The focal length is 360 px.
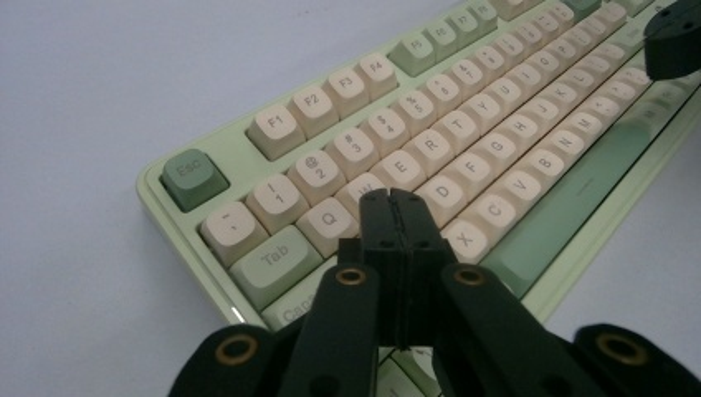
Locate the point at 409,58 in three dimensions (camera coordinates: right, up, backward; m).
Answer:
(0.029, 0.070, -0.179)

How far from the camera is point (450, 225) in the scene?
0.447 ft

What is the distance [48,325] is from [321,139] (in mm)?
126

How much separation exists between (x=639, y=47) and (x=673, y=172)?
0.079m

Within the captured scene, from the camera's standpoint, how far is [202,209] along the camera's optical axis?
0.433 ft

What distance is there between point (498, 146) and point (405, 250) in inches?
4.08

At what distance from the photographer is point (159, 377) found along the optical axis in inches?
5.01

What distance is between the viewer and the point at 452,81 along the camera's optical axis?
0.565 ft

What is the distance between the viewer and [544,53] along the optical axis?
196mm

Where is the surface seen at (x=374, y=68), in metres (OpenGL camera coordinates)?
(0.011, 0.061, -0.168)

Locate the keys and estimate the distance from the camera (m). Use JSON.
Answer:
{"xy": [463, 139], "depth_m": 0.159}

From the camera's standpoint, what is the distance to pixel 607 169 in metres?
0.157

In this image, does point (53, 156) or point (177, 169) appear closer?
point (177, 169)

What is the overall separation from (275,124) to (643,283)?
0.176 metres

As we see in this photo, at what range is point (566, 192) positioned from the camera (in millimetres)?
148

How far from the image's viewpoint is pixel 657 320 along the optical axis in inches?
5.93

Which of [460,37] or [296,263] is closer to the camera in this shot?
[296,263]

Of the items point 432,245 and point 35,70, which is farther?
point 35,70
